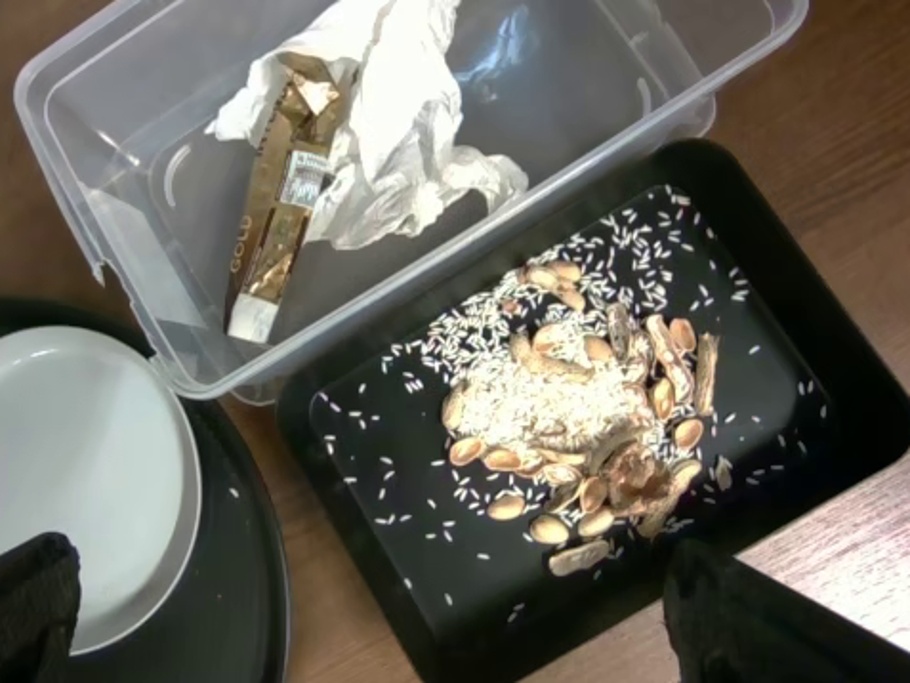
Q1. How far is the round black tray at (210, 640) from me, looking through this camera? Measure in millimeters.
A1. 352

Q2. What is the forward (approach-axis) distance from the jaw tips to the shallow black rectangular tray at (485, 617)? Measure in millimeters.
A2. 173

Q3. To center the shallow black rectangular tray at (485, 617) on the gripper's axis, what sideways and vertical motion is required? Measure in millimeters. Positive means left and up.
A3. (-63, -206)

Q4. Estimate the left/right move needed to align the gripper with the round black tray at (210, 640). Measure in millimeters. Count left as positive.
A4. 92

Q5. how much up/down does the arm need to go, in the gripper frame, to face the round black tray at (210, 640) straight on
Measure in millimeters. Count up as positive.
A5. -230

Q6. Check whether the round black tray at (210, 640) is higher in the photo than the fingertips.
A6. no

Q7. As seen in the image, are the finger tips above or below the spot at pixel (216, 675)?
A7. above

